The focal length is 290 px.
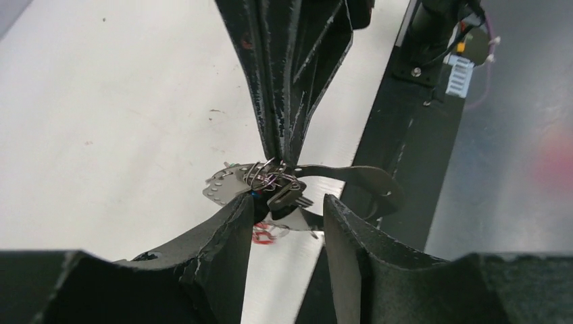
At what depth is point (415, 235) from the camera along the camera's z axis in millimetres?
394

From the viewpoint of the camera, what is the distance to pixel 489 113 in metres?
0.438

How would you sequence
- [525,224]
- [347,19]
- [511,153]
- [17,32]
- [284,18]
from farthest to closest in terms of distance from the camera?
[17,32], [511,153], [525,224], [347,19], [284,18]

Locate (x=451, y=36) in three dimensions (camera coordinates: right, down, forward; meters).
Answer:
(0.248, -0.197, 0.448)

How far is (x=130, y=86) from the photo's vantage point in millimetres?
501

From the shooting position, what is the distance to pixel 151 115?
481 millimetres

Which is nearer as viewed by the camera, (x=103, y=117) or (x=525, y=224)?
(x=525, y=224)

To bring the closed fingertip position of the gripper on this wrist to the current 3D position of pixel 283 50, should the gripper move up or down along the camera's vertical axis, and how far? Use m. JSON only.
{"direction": "up", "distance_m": 0.063}

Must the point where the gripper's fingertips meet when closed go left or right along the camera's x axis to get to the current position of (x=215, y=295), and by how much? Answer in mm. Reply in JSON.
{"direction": "left", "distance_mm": 19}

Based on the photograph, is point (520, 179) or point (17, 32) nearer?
point (520, 179)

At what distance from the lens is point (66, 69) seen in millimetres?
522

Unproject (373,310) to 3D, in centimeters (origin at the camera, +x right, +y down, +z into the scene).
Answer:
(1.8, 3.1, 6.2)

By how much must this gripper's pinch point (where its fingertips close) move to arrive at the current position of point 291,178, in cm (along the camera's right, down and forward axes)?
(0.2, -1.1, 0.5)

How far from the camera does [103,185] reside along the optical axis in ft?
1.482

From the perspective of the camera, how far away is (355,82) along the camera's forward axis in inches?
18.39

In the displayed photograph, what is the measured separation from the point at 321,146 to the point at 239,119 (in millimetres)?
138

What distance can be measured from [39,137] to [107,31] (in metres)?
0.224

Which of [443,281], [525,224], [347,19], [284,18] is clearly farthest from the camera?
[525,224]

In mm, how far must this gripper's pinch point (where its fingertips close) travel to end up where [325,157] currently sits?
293

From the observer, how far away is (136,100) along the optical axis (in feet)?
1.612

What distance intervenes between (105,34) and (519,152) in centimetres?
72.2

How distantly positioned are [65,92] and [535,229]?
2.504ft

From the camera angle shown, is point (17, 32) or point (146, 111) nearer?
point (146, 111)

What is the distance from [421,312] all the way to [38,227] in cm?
56.8

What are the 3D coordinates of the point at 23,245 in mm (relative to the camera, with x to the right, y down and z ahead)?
(-400, 122, 434)

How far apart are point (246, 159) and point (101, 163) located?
9.22 inches

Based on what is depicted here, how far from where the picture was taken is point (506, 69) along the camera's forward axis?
457 millimetres
